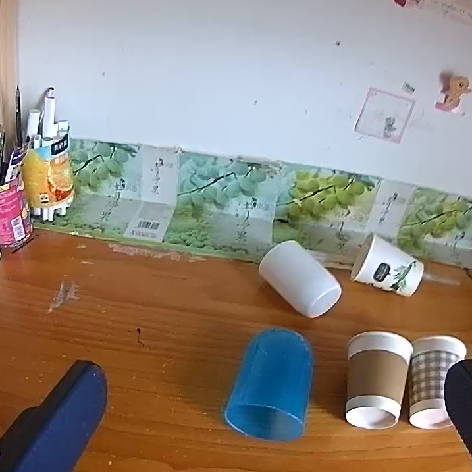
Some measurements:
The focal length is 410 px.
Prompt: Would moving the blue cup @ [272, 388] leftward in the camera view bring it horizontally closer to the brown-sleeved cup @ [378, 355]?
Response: no

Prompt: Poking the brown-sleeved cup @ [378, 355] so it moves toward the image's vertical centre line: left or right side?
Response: right

